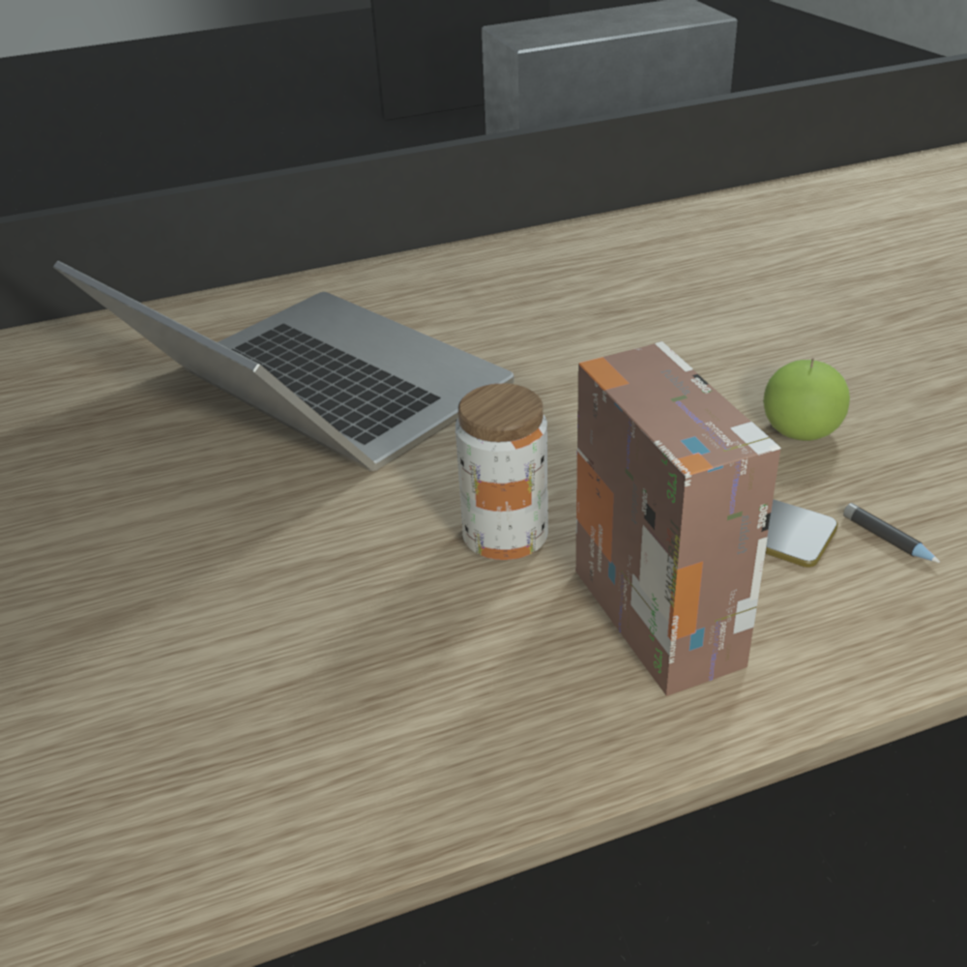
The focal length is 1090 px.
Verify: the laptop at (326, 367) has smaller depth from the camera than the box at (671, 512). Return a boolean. False
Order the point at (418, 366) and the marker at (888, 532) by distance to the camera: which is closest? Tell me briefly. The marker at (888, 532).
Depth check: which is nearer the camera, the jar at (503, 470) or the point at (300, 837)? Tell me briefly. The point at (300, 837), by the look of it.
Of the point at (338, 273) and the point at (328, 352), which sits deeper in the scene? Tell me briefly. That's the point at (338, 273).
